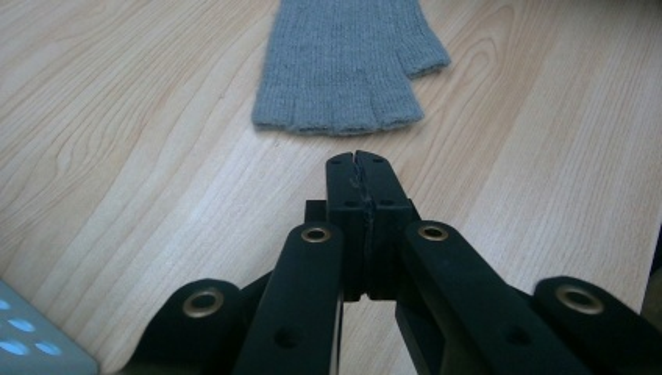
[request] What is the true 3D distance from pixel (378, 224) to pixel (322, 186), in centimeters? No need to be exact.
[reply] About 9cm apart.
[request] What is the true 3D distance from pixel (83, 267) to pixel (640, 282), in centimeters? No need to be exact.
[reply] About 26cm apart.
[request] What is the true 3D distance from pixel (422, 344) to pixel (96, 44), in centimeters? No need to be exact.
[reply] About 26cm apart.
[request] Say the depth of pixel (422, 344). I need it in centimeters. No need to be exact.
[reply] Estimated at 7cm.
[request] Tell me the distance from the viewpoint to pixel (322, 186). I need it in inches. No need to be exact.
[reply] Close to 7in.
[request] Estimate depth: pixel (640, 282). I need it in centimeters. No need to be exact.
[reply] Somewhere near 16cm.
